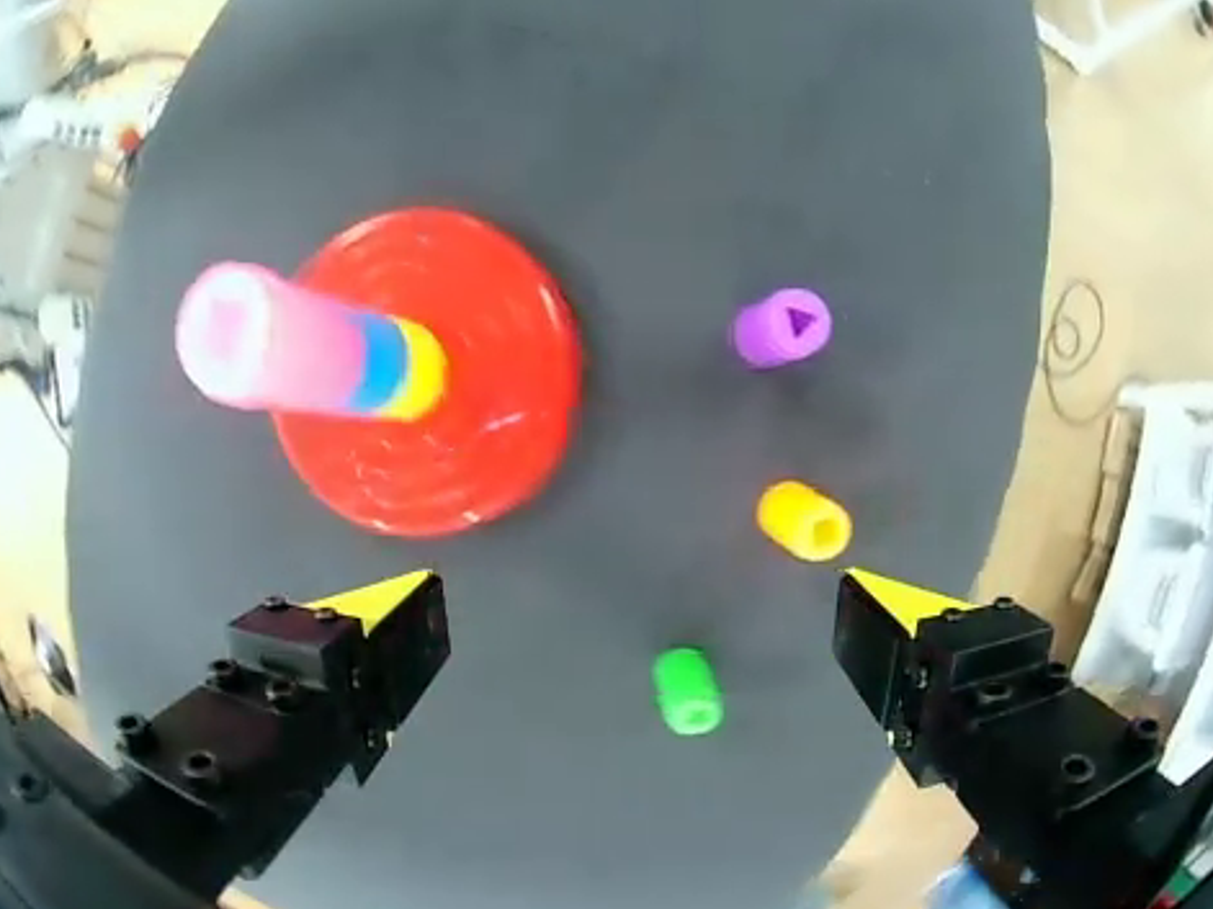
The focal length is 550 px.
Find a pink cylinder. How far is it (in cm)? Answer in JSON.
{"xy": [263, 343], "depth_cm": 10.1}
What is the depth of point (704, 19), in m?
0.287
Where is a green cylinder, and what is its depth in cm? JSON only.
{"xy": [686, 691], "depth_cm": 24.0}
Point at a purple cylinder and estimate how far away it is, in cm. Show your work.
Location: (784, 328)
Edges: (766, 297), (797, 359)
Span in the image = sqrt((797 - 766)**2 + (359 - 297)**2) = 69 px
True span ~ 3.1 cm
Depth = focal length * true span / span in the image = 550 * 3.1 / 69 = 24.7 cm
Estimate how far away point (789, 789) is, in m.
0.283
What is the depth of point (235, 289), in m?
0.097
